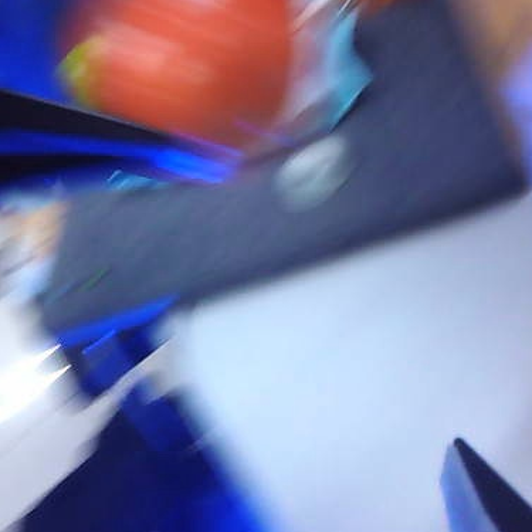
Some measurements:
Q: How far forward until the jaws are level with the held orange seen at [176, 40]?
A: Roughly 11.0cm
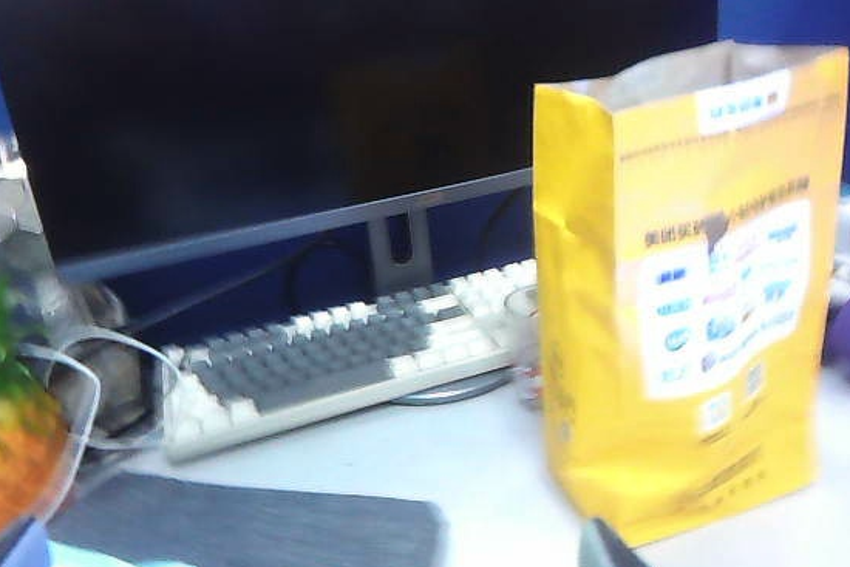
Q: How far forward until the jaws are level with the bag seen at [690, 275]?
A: Roughly 25.2cm
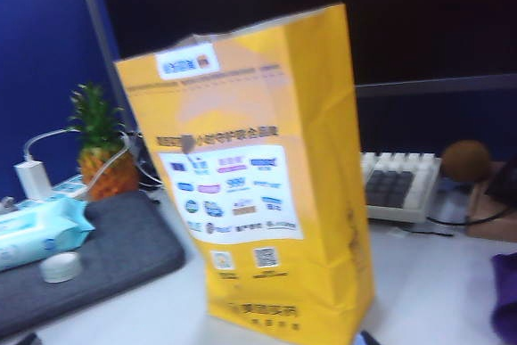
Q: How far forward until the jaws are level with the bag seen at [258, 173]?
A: Roughly 20.5cm
